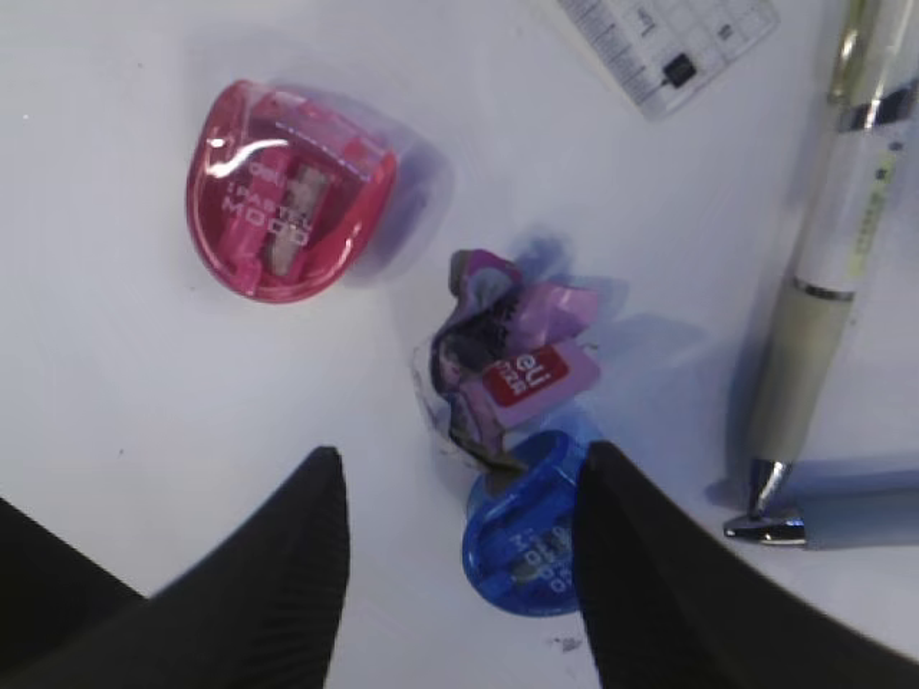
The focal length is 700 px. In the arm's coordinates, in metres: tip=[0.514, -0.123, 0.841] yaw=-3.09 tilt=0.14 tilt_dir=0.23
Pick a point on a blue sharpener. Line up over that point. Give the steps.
Blue sharpener: at (529, 528)
Spot straight below the gripper: (462, 429)
Error right in the picture ≈ 0.014 m
Error up in the picture ≈ -0.035 m
Picture right, in the arm's axes = (cos(yaw), sin(yaw)) = (cos(-3.09), sin(-3.09)) = (-0.999, -0.052)
Picture up, in the arm's axes = (-sin(yaw), cos(yaw)) = (0.052, -0.999)
Move = error right × picture right + error up × picture up = 0.014 × (-0.999, -0.052) + (-0.035) × (0.052, -0.999) = (-0.016, 0.034) m
Target = tip + move = (0.514, -0.123) + (-0.016, 0.034) = (0.498, -0.089) m
Distance to move = √((-0.016)² + 0.034²) = 0.038 m
Lined up already (within 0.02 m)? 0.038 ≥ 0.02, so no
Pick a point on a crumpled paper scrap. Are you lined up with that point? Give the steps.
Crumpled paper scrap: at (496, 368)
Spot straight below the gripper: (462, 429)
Error right in the picture ≈ 0.005 m
Error up in the picture ≈ 0.008 m
Picture right, in the arm's axes = (cos(yaw), sin(yaw)) = (cos(-3.09), sin(-3.09)) = (-0.999, -0.052)
Picture up, in the arm's axes = (-sin(yaw), cos(yaw)) = (0.052, -0.999)
Move = error right × picture right + error up × picture up = 0.005 × (-0.999, -0.052) + 0.008 × (0.052, -0.999) = (-0.005, -0.008) m
Target = tip + move = (0.514, -0.123) + (-0.005, -0.008) = (0.509, -0.131) m
Distance to move = √((-0.005)² + (-0.008)²) = 0.009 m
Lined up (within 0.02 m)? 0.009 < 0.02, so yes
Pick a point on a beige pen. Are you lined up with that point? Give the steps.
Beige pen: at (840, 257)
Spot straight below the gripper: (462, 429)
Error right in the picture ≈ 0.071 m
Error up in the picture ≈ 0.025 m
Picture right, in the arm's axes = (cos(yaw), sin(yaw)) = (cos(-3.09), sin(-3.09)) = (-0.999, -0.052)
Picture up, in the arm's axes = (-sin(yaw), cos(yaw)) = (0.052, -0.999)
Move = error right × picture right + error up × picture up = 0.071 × (-0.999, -0.052) + 0.025 × (0.052, -0.999) = (-0.070, -0.029) m
Target = tip + move = (0.514, -0.123) + (-0.070, -0.029) = (0.444, -0.152) m
Distance to move = √((-0.070)² + (-0.029)²) = 0.076 m
Lined up (within 0.02 m)? 0.076 ≥ 0.02, so no
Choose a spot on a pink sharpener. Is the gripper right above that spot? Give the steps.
Pink sharpener: at (287, 194)
Spot straight below the gripper: (462, 429)
Error right in the picture ≈ -0.036 m
Error up in the picture ≈ 0.037 m
Picture right, in the arm's axes = (cos(yaw), sin(yaw)) = (cos(-3.09), sin(-3.09)) = (-0.999, -0.052)
Picture up, in the arm's axes = (-sin(yaw), cos(yaw)) = (0.052, -0.999)
Move = error right × picture right + error up × picture up = -0.036 × (-0.999, -0.052) + 0.037 × (0.052, -0.999) = (0.038, -0.035) m
Target = tip + move = (0.514, -0.123) + (0.038, -0.035) = (0.552, -0.158) m
Distance to move = √(0.038² + (-0.035)²) = 0.052 m
Lined up (within 0.02 m)? 0.052 ≥ 0.02, so no
